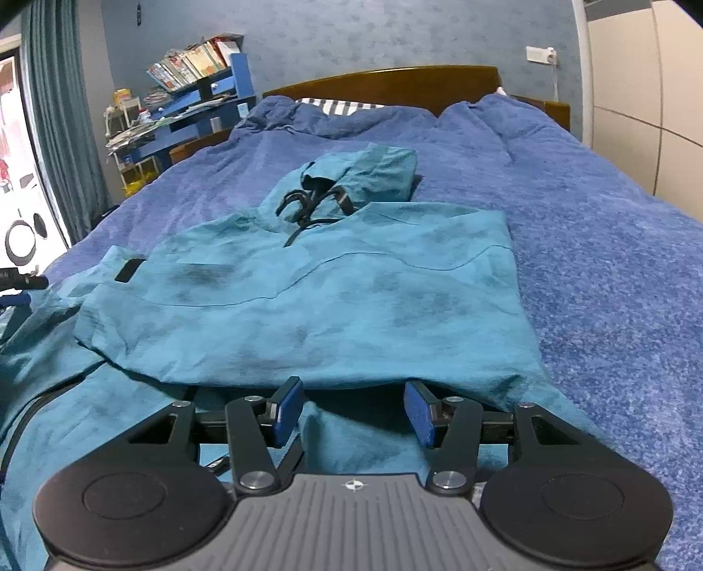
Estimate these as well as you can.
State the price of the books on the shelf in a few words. Can't tell from the photo
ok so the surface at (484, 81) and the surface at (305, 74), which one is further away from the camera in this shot The farther one is the surface at (305, 74).
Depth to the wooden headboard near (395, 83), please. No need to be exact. Estimated at 1.7m.
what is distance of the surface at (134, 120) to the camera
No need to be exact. The surface at (134, 120) sits about 2.2m away.
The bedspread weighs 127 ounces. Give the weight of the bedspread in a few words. 127 ounces
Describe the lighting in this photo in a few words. Bright, soft indoor light
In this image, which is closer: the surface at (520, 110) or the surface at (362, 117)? The surface at (520, 110) is nearer the lens.
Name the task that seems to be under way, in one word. Folding
